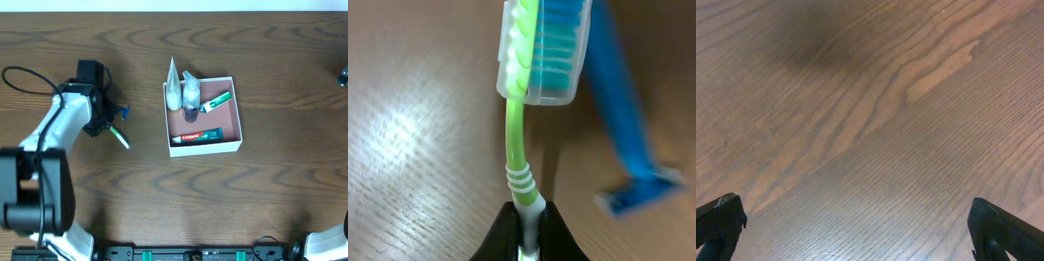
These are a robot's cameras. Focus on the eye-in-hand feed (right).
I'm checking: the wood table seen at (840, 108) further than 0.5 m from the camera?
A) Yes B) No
B) No
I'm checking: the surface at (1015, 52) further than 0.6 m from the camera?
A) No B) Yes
A) No
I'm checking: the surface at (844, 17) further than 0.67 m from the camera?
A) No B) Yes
A) No
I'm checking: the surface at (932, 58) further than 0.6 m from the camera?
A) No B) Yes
A) No
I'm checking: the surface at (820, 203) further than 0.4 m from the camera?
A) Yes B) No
B) No
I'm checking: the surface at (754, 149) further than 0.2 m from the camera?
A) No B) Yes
B) Yes
